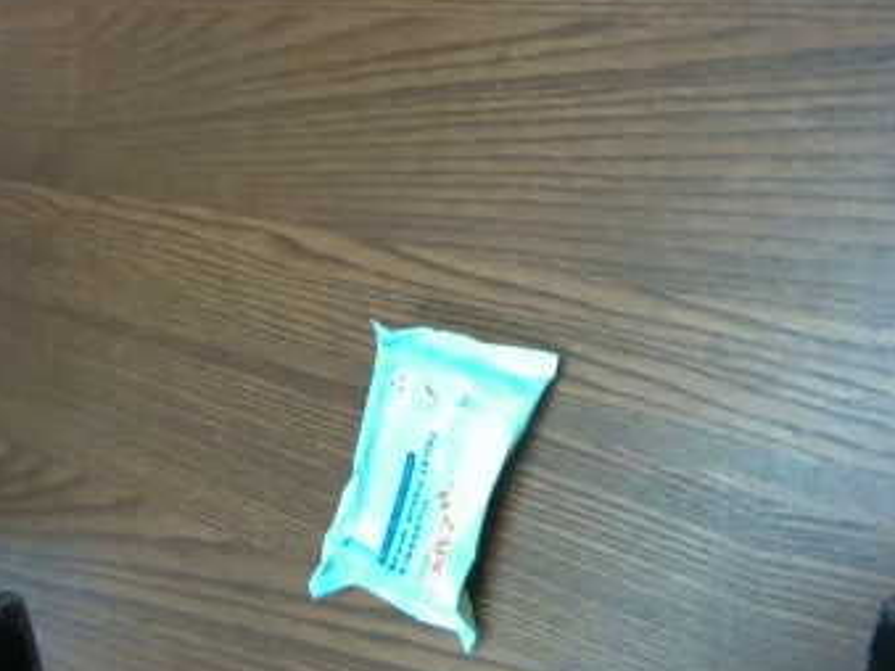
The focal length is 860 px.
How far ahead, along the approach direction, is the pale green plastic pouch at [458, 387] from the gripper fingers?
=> 9.9 inches
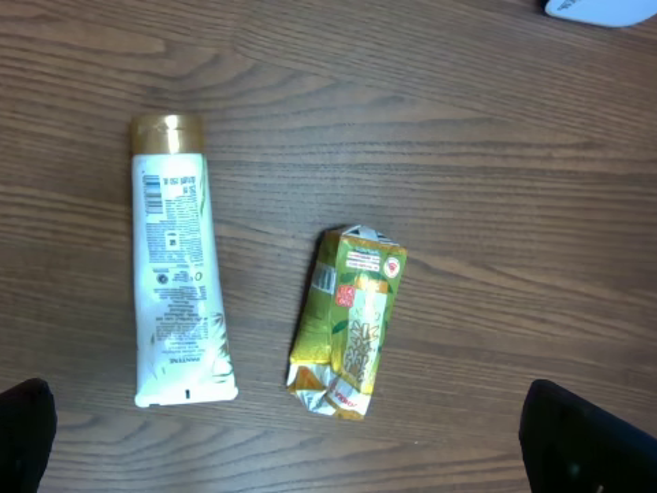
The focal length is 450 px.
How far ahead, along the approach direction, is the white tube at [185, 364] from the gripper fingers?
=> 7.2 inches
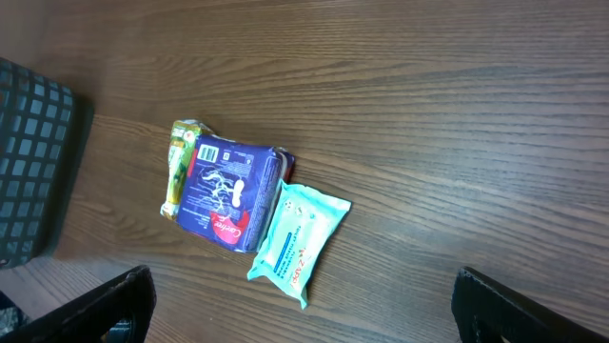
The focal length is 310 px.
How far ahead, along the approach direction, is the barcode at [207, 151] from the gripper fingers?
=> 11.3 inches
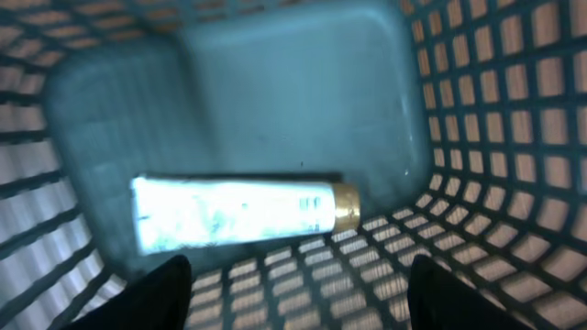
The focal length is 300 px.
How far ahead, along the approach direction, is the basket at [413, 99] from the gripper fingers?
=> 10.2 inches
